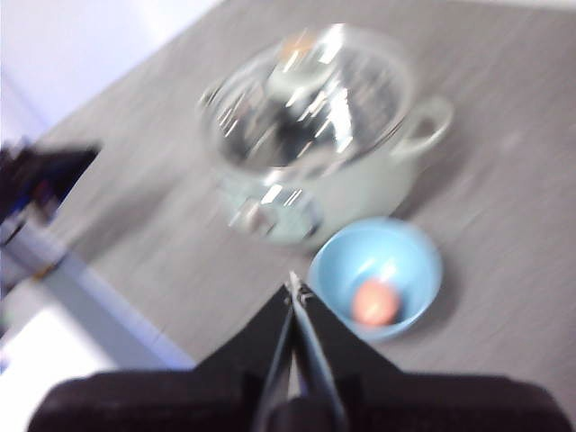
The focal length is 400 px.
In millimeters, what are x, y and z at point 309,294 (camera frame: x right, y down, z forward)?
(4, 24, 119)

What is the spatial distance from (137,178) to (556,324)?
0.590m

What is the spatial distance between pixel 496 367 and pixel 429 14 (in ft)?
2.110

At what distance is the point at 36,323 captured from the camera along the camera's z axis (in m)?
0.526

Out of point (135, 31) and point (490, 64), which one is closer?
point (490, 64)

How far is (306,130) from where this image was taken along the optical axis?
1.803ft

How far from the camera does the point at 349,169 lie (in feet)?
1.260

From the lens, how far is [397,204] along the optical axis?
466mm

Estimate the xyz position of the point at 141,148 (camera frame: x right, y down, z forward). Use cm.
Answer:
(-26.4, -11.4, 70.2)

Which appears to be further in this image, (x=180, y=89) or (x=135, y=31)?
(x=135, y=31)

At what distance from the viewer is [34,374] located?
18.84 inches

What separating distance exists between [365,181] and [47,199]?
36.3cm

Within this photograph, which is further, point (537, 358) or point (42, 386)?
point (42, 386)

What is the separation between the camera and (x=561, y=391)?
0.346m

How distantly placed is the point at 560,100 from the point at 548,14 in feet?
0.739

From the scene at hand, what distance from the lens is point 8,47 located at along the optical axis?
1215mm

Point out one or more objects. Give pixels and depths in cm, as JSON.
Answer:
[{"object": "egg", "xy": [375, 303], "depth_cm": 39.3}, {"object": "bowl", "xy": [414, 261], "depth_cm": 42.0}]

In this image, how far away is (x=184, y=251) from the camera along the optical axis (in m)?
0.536
